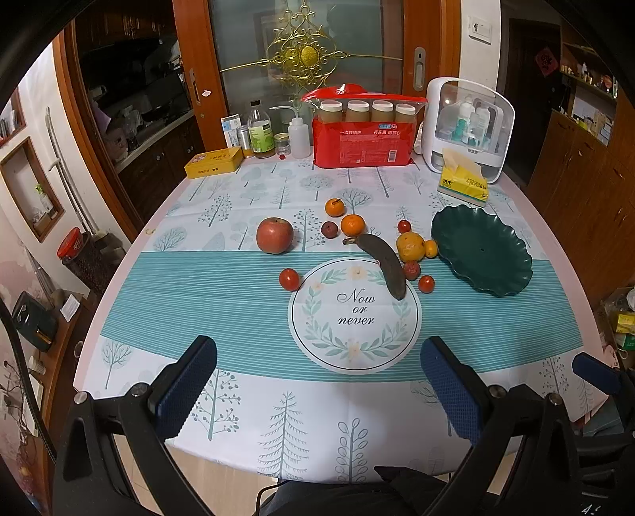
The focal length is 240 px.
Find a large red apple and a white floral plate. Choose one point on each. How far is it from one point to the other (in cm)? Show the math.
Large red apple: at (274, 235), depth: about 40.9 cm
White floral plate: at (347, 323), depth: about 34.7 cm
Offset in the image plane: about 17.9 cm
Depth offset = 40.9 - 34.7 = 6.2 cm
Straight-line distance = sqrt(offset in the image plane^2 + depth offset^2) = sqrt(17.9^2 + 6.2^2) = 18.9 cm
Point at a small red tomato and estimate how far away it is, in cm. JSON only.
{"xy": [289, 280], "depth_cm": 37.7}
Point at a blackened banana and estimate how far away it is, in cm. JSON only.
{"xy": [378, 248], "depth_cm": 40.3}
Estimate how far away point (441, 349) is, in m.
0.09
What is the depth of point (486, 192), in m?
0.48
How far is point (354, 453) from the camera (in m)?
0.23
